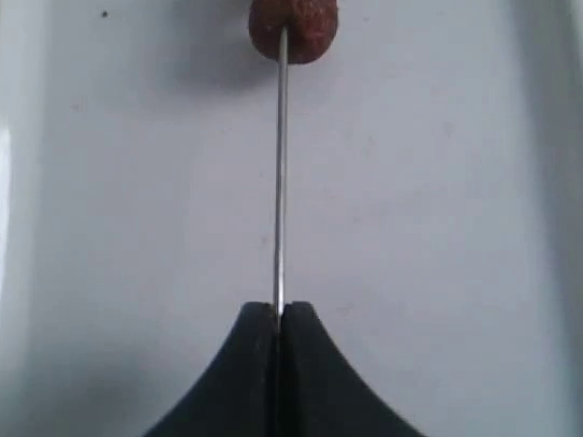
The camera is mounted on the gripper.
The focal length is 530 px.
<question>If you measured from the camera, would the white tray at (449, 227) or the dates at (295, 12) be closer?</question>
<answer>dates</answer>
<question>Please report the distance between the lens and the point at (395, 153). Use centimetres.</question>
<answer>16.0</answer>
<question>What's the distance from my viewpoint to the point at (191, 99) in centimetres?</question>
<answer>17.2</answer>
<question>I want to know how far the point at (265, 384) is from the camera. Use centimetres.</question>
<answer>8.7</answer>
<question>Give the depth of the point at (207, 110) relative to the camera. Use centimetres.</question>
<answer>17.0</answer>
<question>Depth order question: does the point at (293, 193) come after the point at (247, 375) going away from the camera?</question>
<answer>yes</answer>
